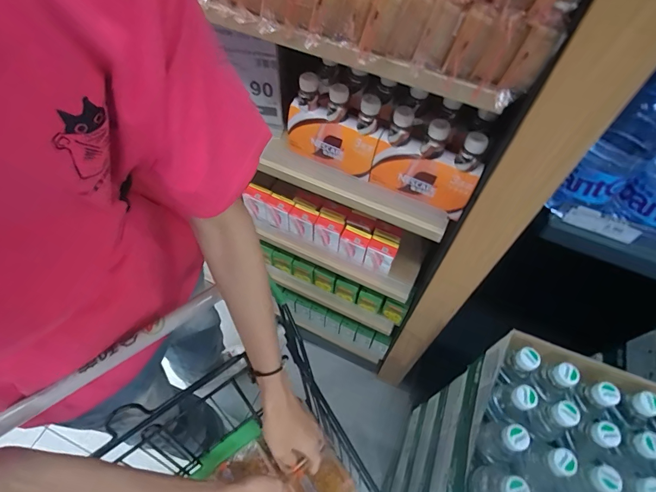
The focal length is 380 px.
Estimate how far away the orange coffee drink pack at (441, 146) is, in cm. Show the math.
Endpoints: (456, 101), (411, 196)
True size ≈ 18.2 cm
Size in pixels = √((456 - 411)² + (196 - 101)²) = 105 px
Depth = focal length · true size / size in pixels = 380 · 18.2 / 105 = 65.9 cm
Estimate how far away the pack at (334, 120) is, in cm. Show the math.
Endpoints: (355, 69), (323, 163)
True size ≈ 18.2 cm
Size in pixels = √((355 - 323)² + (163 - 69)²) = 99 px
Depth = focal length · true size / size in pixels = 380 · 18.2 / 99 = 69.9 cm
